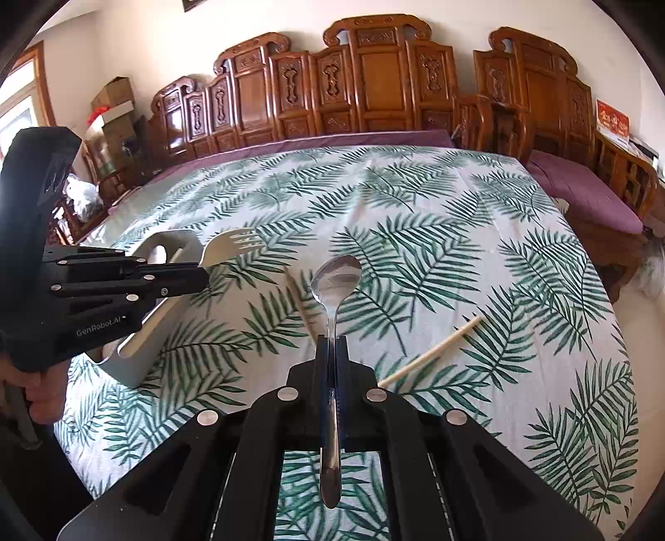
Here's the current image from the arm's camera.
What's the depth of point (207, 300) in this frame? 27.5 cm
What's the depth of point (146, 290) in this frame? 11.9 cm
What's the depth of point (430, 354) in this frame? 19.0 cm
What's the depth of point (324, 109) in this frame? 106.2 cm
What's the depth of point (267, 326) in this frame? 23.7 cm
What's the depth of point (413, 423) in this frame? 6.5 cm
